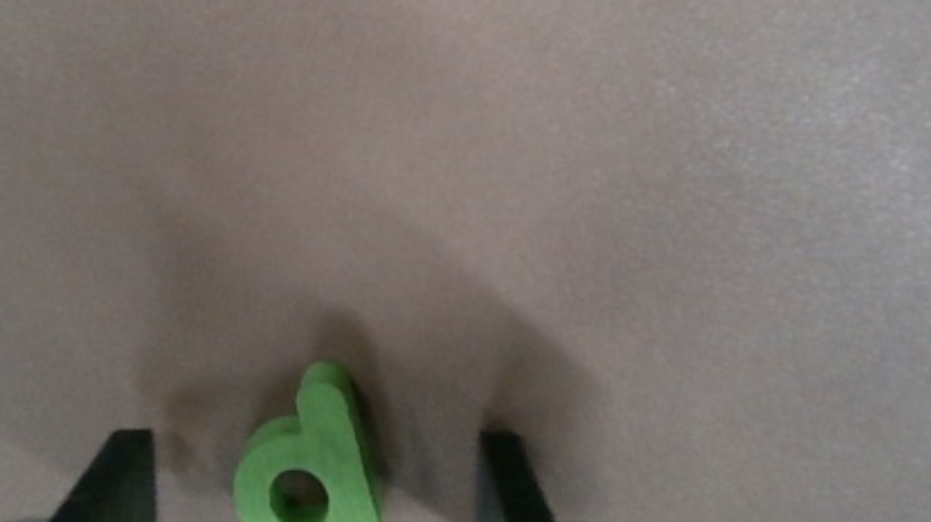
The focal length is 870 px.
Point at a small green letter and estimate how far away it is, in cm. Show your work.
Location: (306, 491)
Endpoints: (235, 483), (368, 450)
Size in the image = √((368 − 235)² + (483 − 450)²) = 137 px
True size ≈ 2.4 cm
Distance from the camera = focal length × true size ÷ size in the image = 870 × 2.4 ÷ 137 = 15.2 cm
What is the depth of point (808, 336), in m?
0.140
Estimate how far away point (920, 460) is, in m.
0.143
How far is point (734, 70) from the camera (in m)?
0.132
